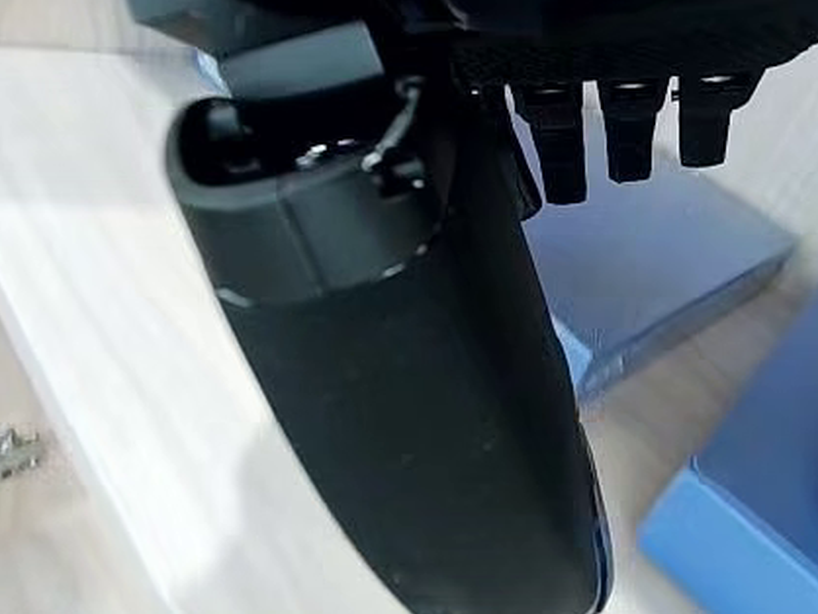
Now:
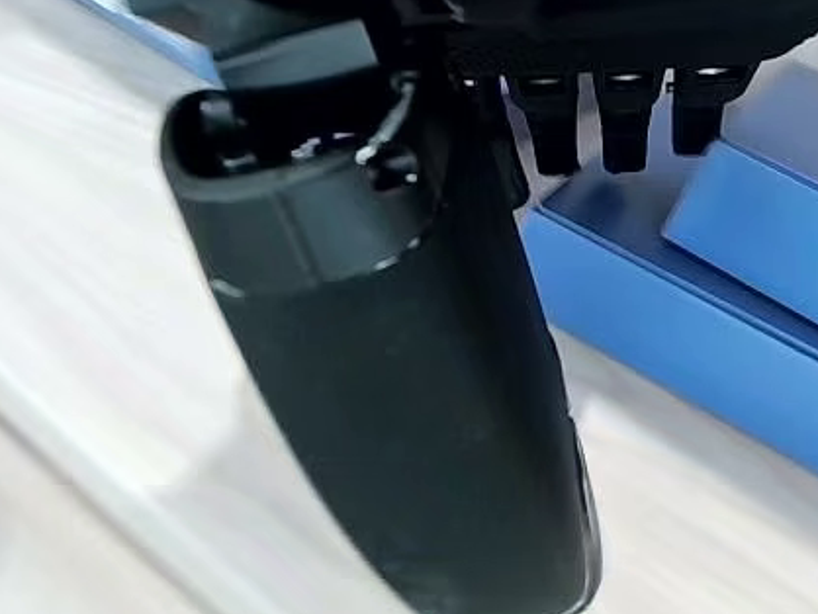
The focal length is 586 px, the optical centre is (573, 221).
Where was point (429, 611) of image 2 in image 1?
on the gripper
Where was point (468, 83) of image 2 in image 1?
on the gripper
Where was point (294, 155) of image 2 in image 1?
on the gripper
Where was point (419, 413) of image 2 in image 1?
on the gripper
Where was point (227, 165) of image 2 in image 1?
on the gripper
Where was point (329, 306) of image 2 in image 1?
on the gripper
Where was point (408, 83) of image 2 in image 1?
on the gripper
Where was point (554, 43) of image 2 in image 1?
on the gripper
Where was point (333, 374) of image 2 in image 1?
on the gripper
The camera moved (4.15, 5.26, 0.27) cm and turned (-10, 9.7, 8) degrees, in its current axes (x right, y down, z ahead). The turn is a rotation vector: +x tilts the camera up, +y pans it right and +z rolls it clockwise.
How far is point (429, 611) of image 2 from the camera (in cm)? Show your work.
Same point in image 1: it moves with the camera, so can't triangulate
Depth by eye ≈ 7.4 cm
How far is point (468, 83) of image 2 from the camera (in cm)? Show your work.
Same point in image 1: it moves with the camera, so can't triangulate
Depth by eye ≈ 7.2 cm
